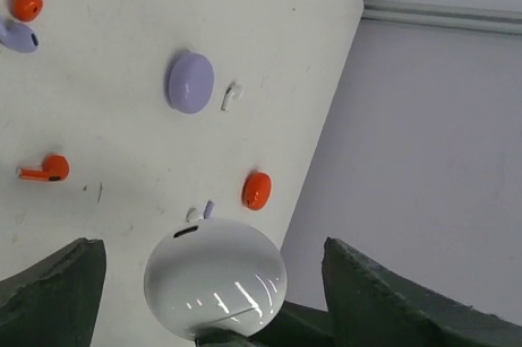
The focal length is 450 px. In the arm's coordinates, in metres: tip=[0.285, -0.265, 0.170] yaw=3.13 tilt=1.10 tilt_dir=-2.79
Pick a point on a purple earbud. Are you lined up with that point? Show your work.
Purple earbud: at (15, 36)
Spot straight below the gripper: (211, 247)
Error right in the image ~ 0.051 m (as if seen from straight overhead; perspective puts the point's pixel left of the landing spot)
Error up in the image ~ 0.046 m
Image right, in the arm's axes = (cos(yaw), sin(yaw)) = (cos(3.13), sin(3.13)) = (-1.000, 0.012)
Image up, in the arm's axes = (-sin(yaw), cos(yaw)) = (-0.012, -1.000)
Move = error right * image right + error up * image up = 0.051 * (-1.000, 0.012) + 0.046 * (-0.012, -1.000) = (-0.052, -0.045) m
Target = tip + move = (0.285, -0.265) + (-0.052, -0.045) = (0.233, -0.310) m
Length of the move = sqrt((-0.052)**2 + (-0.045)**2) = 0.069 m
Lined up (within 0.02 m)? 0.069 >= 0.02, so no
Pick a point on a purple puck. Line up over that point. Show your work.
Purple puck: at (191, 71)
Spot straight below the gripper: (211, 247)
Error right in the image ~ 0.195 m (as if seen from straight overhead; perspective puts the point's pixel left of the landing spot)
Error up in the image ~ -0.007 m (as if seen from straight overhead; perspective puts the point's pixel above the landing spot)
Image right, in the arm's axes = (cos(yaw), sin(yaw)) = (cos(3.13), sin(3.13)) = (-1.000, 0.012)
Image up, in the arm's axes = (-sin(yaw), cos(yaw)) = (-0.012, -1.000)
Move = error right * image right + error up * image up = 0.195 * (-1.000, 0.012) + (-0.007) * (-0.012, -1.000) = (-0.195, 0.009) m
Target = tip + move = (0.285, -0.265) + (-0.195, 0.009) = (0.090, -0.256) m
Length of the move = sqrt((-0.195)**2 + 0.009**2) = 0.195 m
Already lined up (within 0.02 m)? 0.195 >= 0.02, so no
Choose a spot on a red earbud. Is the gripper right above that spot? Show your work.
Red earbud: at (56, 166)
Spot straight below the gripper: (211, 247)
Error right in the image ~ 0.059 m (as if seen from straight overhead; perspective puts the point's pixel left of the landing spot)
Error up in the image ~ -0.033 m (as if seen from straight overhead; perspective puts the point's pixel above the landing spot)
Image right, in the arm's axes = (cos(yaw), sin(yaw)) = (cos(3.13), sin(3.13)) = (-1.000, 0.012)
Image up, in the arm's axes = (-sin(yaw), cos(yaw)) = (-0.012, -1.000)
Move = error right * image right + error up * image up = 0.059 * (-1.000, 0.012) + (-0.033) * (-0.012, -1.000) = (-0.059, 0.034) m
Target = tip + move = (0.285, -0.265) + (-0.059, 0.034) = (0.226, -0.231) m
Length of the move = sqrt((-0.059)**2 + 0.034**2) = 0.068 m
Lined up (within 0.02 m)? 0.068 >= 0.02, so no
